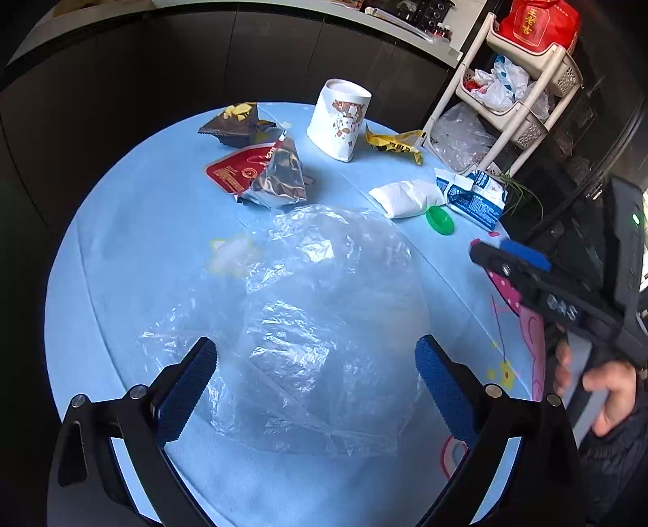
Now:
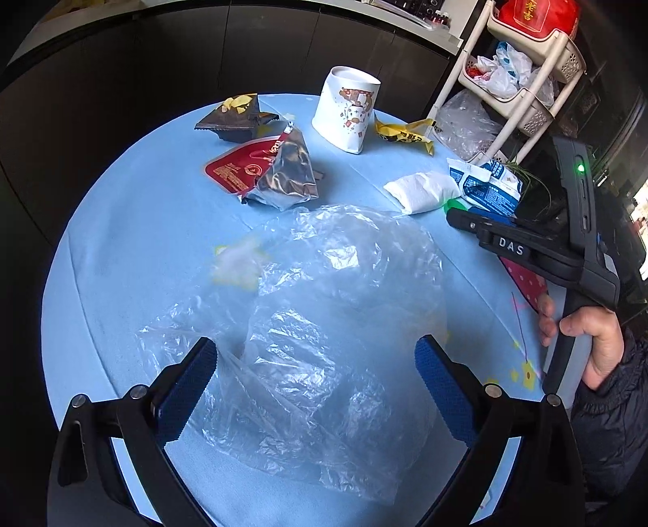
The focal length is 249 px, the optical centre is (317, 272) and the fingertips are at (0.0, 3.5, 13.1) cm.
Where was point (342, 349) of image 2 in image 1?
[328, 328]
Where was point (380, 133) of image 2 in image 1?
[370, 143]
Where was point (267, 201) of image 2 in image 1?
[260, 201]
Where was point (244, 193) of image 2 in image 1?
[240, 194]
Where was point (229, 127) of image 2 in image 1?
[230, 133]
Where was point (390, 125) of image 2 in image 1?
[380, 135]
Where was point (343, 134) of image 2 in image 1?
[334, 143]
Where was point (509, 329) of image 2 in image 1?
[487, 330]
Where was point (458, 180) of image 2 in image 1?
[443, 189]
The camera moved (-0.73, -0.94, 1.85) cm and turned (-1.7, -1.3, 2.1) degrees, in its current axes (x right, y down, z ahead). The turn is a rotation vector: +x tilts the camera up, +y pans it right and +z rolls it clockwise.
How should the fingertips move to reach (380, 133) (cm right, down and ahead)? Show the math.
In image 1: (370, 143)
Lens distortion: too large to triangulate
Depth by eye ~ 25.3 cm
Right of the camera ~ 7.4 cm
Down from the camera ~ -16.2 cm
From the fingertips = (right, down, depth) - fingertips = (7.4, -16.2, 25.3) - (0.0, 3.5, 13.1) = (7.4, -19.7, 12.2) cm
Would closing now pinch that exact spot? no
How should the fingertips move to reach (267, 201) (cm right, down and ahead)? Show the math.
In image 1: (260, 201)
Lens distortion: small
Corrected for the turn = (260, 201) rotated by (1.7, 1.3, -2.1) degrees = (263, 195)
Shift in y = 195 - 201 = -6 px, too small to triangulate
Depth by eye ~ 15.9 cm
Right of the camera ~ -3.3 cm
Down from the camera ~ -4.7 cm
From the fingertips = (right, down, depth) - fingertips = (-3.3, -4.7, 15.9) - (0.0, 3.5, 13.1) = (-3.3, -8.2, 2.8) cm
Would closing now pinch that exact spot? no
